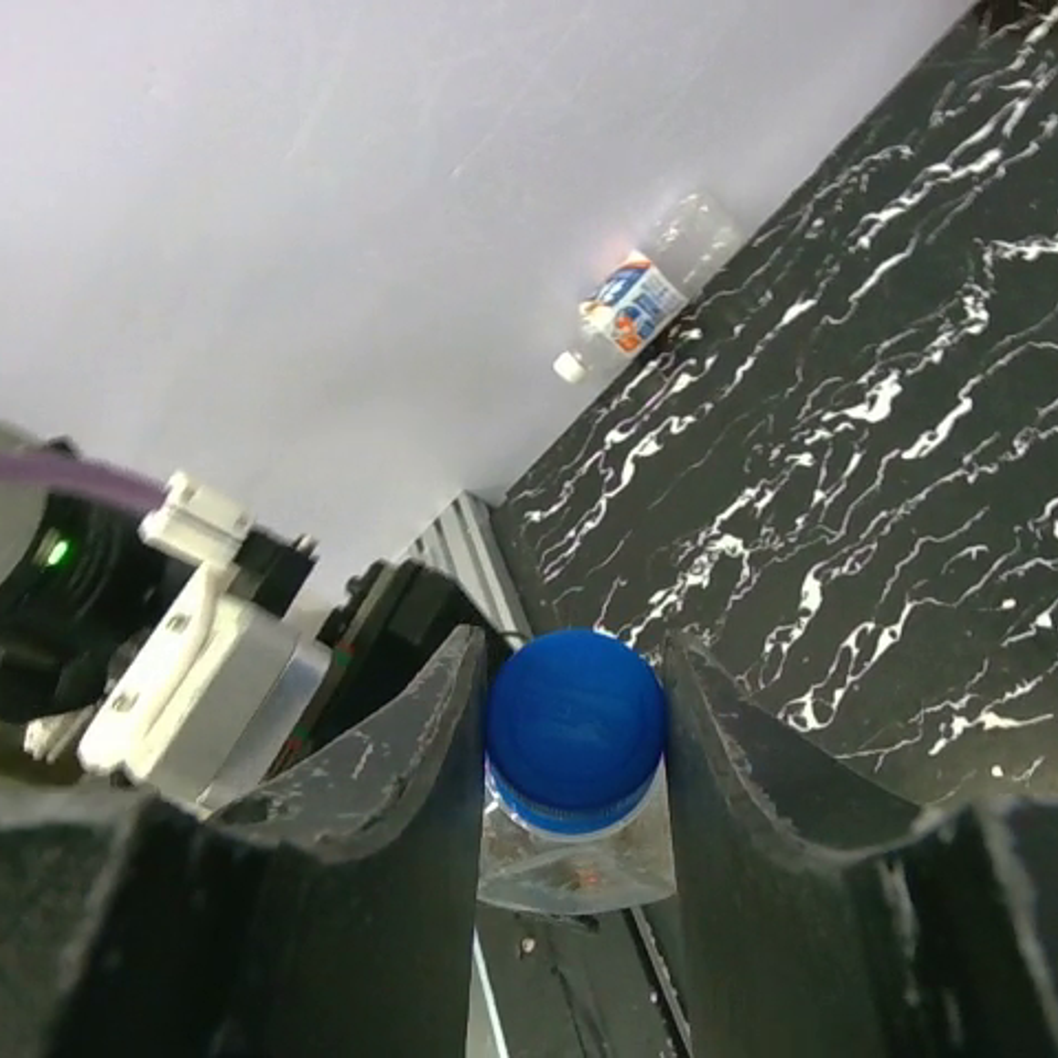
From the camera's viewpoint, the farther of the blue cap at (x=576, y=706) and the white cap at (x=571, y=369) is the white cap.
The estimated depth of the labelled bottle at (x=695, y=241) from the camera is 29.1 inches.
Measured end to end, the labelled bottle at (x=695, y=241) is approximately 7.8 inches.
The real width of the labelled bottle at (x=695, y=241) is roughly 2.4 inches.
